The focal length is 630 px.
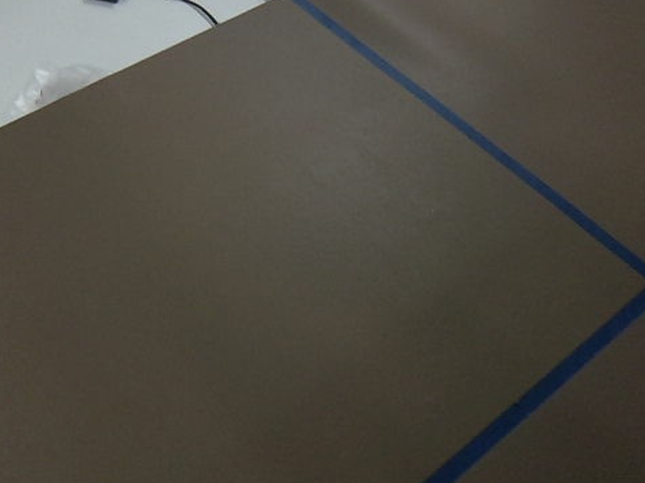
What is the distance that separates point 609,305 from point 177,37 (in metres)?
0.52

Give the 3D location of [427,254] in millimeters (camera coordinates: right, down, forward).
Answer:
(70, 8, 423)

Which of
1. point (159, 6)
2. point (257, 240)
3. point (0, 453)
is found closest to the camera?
point (0, 453)

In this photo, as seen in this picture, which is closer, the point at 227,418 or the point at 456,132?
the point at 227,418

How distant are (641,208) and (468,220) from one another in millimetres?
122

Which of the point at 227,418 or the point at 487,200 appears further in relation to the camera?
the point at 487,200

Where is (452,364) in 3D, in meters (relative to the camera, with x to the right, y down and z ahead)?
(0.077, 0.073, 0.380)

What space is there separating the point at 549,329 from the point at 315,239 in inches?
6.26

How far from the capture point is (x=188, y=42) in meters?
0.54

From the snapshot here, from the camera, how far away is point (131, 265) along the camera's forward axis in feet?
1.36

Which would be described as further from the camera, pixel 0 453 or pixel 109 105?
pixel 109 105

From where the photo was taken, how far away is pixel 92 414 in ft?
1.18

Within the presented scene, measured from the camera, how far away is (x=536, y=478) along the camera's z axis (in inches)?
13.56

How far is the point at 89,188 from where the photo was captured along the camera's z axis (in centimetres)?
45.2

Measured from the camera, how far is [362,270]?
415 millimetres

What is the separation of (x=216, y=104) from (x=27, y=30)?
0.34 m

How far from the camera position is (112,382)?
1.213 ft

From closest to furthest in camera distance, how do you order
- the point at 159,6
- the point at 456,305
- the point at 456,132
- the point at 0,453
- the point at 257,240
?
the point at 0,453, the point at 456,305, the point at 257,240, the point at 456,132, the point at 159,6

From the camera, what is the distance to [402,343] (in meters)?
0.39

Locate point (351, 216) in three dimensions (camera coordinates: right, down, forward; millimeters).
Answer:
(20, -18, 440)

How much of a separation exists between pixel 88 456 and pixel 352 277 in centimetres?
19.0

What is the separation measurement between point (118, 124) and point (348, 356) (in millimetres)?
264

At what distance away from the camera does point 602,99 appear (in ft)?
1.67
